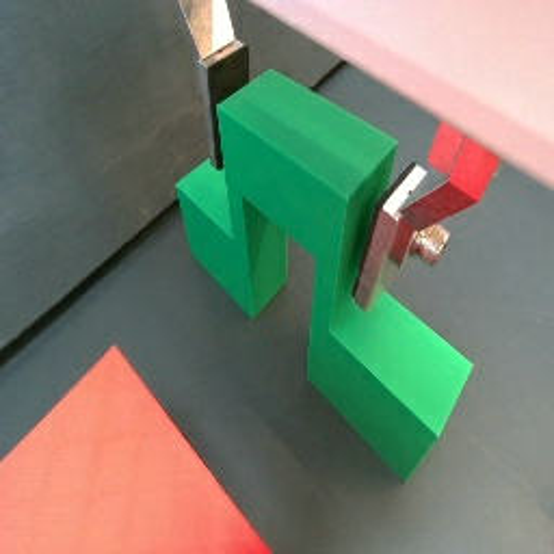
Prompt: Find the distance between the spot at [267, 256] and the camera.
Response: 18.5 cm.

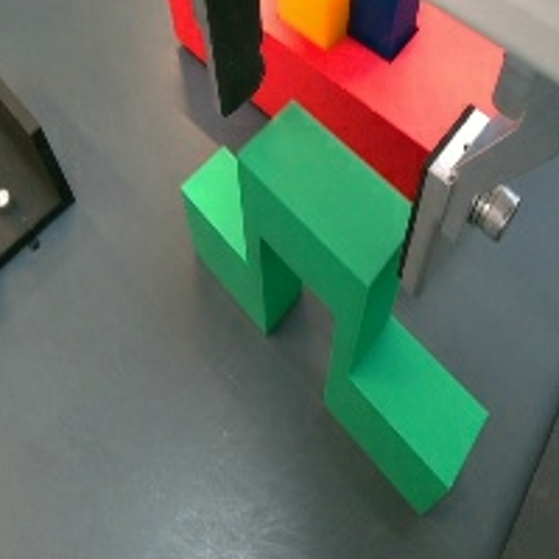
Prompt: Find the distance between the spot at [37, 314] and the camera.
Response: 24.7 cm.

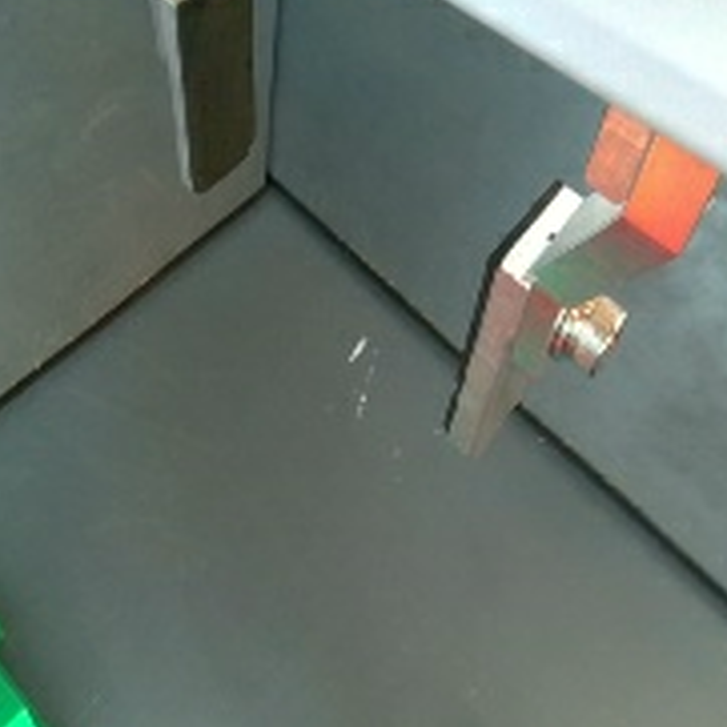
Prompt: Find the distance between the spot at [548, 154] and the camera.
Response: 32.6 cm.

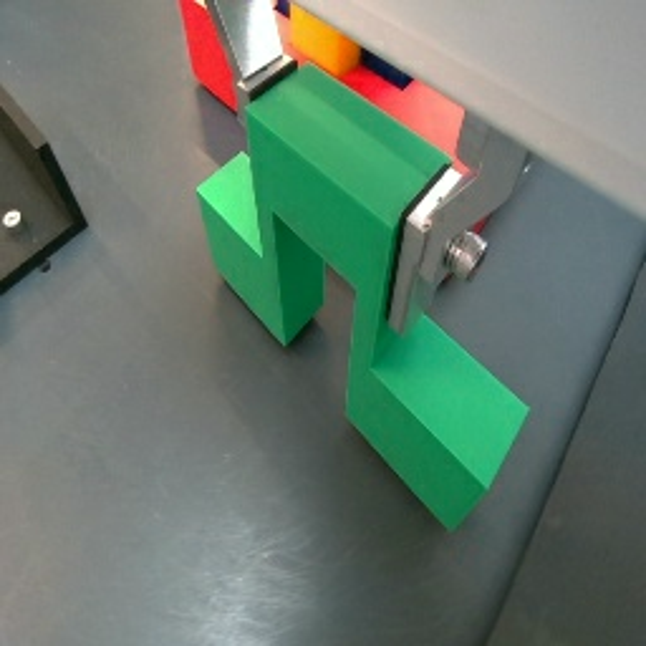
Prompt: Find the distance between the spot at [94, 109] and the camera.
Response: 29.7 cm.

